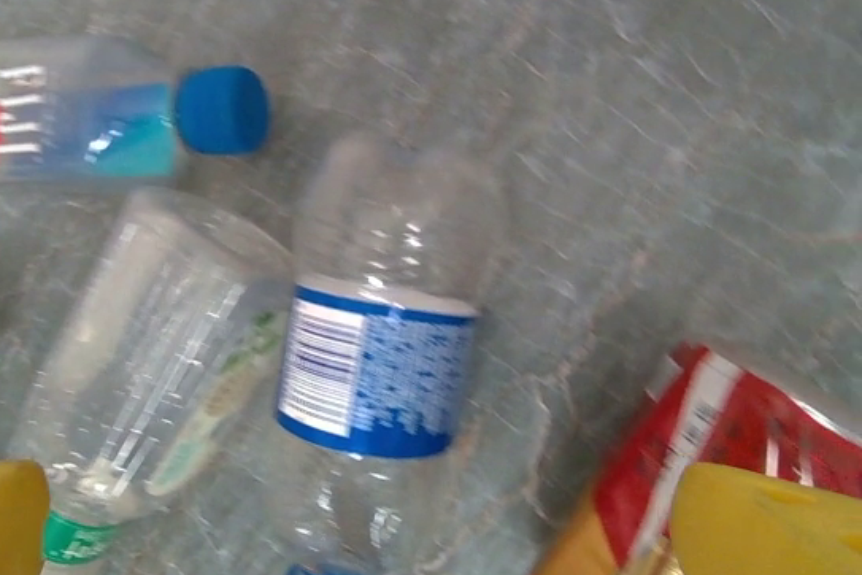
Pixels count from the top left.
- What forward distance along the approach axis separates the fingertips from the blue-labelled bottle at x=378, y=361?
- 69 millimeters.
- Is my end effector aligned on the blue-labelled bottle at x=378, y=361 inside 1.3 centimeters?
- Nope.
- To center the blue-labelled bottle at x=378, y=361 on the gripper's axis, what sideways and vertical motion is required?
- 4 millimeters right, then 24 millimeters down.
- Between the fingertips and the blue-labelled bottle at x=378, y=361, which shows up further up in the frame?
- The blue-labelled bottle at x=378, y=361.
